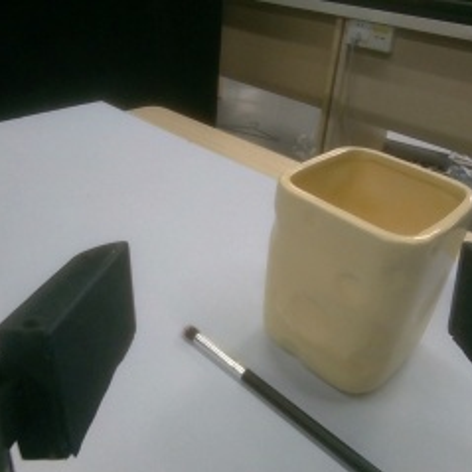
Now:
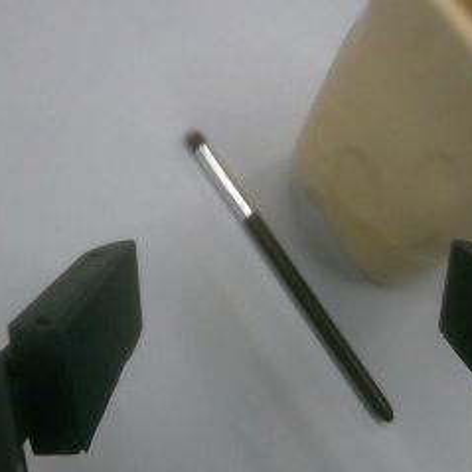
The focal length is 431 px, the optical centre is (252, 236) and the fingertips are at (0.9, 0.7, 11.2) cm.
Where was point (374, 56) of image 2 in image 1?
[287, 235]
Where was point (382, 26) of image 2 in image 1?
[285, 219]
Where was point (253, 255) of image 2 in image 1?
[254, 401]
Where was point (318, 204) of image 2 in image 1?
[292, 351]
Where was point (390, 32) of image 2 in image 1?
[290, 220]
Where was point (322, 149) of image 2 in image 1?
[280, 307]
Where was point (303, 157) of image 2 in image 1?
[270, 321]
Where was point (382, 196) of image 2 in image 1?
[327, 317]
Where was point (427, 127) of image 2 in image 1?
[330, 261]
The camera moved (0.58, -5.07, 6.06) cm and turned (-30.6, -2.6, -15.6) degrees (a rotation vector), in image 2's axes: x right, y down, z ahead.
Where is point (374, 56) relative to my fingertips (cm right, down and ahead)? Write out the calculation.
Same point in image 1: (287, 235)
Lens distortion: small
Without the rotation = (287, 235) rotated by (30.6, 2.6, 15.6) degrees = (348, -2)
Shift in y = -2 - 56 = -58 px
Pixels from centre = -2 - 236 = -238 px
Depth = (focal length * move down - pixels from centre * move ahead) / shift = (431 * (-5.07) - (-238) * 6.06) / (-58) = (-2185.17 - (-1442.28)) / (-58) = -742.89 / (-58) = 12.8 cm
Right of the camera = (x - centre x) * depth / focal length = (374 - 252) * 12.8 / 431 = 3.6 cm
Down from the camera = (y - centre y) * depth / focal length = (56 - 236) * 12.8 / 431 = -5.3 cm
From the fingertips = (right, down, depth) - fingertips = (3.6, -5.3, 12.8) - (0.9, 0.7, 11.2) = (2.7, -6.0, 1.6) cm
Between the fingers? no
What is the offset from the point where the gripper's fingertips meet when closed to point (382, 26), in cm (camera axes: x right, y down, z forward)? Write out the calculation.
Same point in image 1: (285, 219)
Lens distortion: small
Without the rotation = (285, 219) rotated by (30.6, 2.6, 15.6) degrees = (353, -24)
Shift in y = -24 - 26 = -50 px
Pixels from centre = -24 - 236 = -260 px
Depth = (focal length * move down - pixels from centre * move ahead) / shift = (431 * (-5.07) - (-260) * 6.06) / (-50) = (-2185.17 - (-1575.6)) / (-50) = -609.57 / (-50) = 12.2 cm
Right of the camera = (x - centre x) * depth / focal length = (382 - 252) * 12.2 / 431 = 3.7 cm
Down from the camera = (y - centre y) * depth / focal length = (26 - 236) * 12.2 / 431 = -5.9 cm
From the fingertips = (right, down, depth) - fingertips = (3.7, -5.9, 12.2) - (0.9, 0.7, 11.2) = (2.8, -6.6, 1.0) cm
Between the fingers? no
